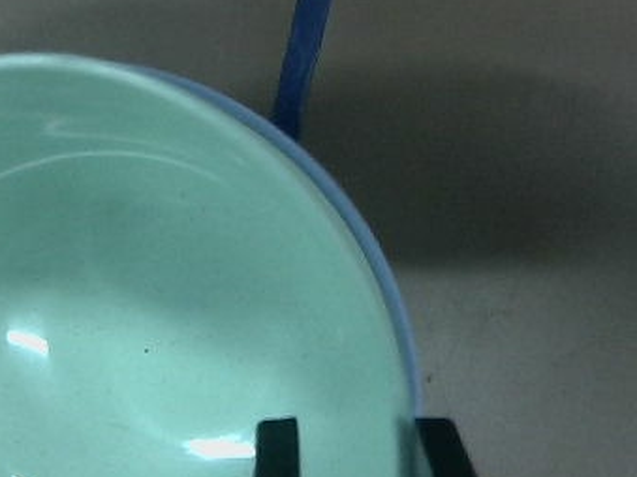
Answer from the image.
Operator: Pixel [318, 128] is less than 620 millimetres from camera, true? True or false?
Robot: true
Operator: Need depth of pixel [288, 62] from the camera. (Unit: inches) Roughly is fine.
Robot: Its depth is about 10 inches.
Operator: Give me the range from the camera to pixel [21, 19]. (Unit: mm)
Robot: 259 millimetres from the camera.
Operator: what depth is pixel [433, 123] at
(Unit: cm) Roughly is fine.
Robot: The depth is 26 centimetres.
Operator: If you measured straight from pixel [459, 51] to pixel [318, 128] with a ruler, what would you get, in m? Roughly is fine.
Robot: I'd say 0.05 metres.
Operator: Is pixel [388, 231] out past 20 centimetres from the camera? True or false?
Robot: true
